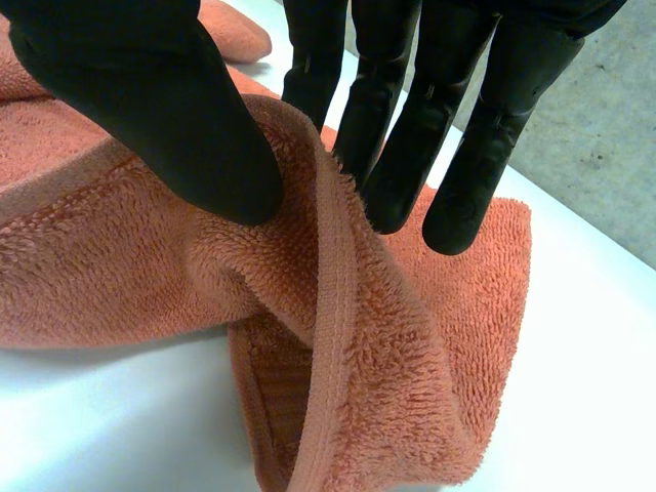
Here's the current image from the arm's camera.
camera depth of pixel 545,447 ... 25.6 cm
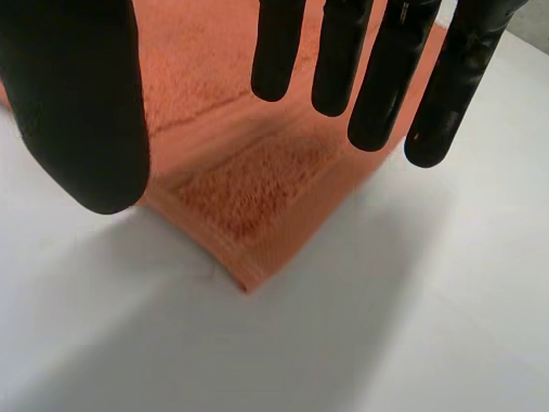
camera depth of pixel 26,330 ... 15.8 cm
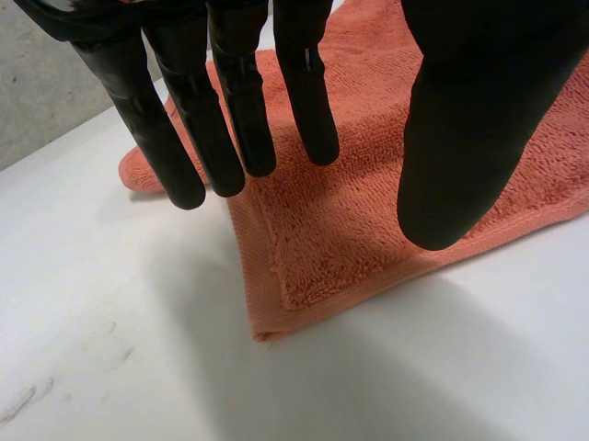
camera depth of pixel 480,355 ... 11.6 cm
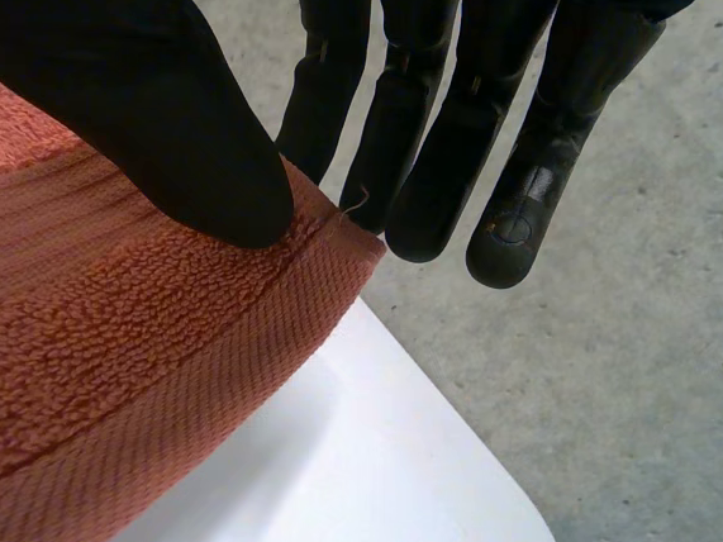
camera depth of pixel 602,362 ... 44.4 cm
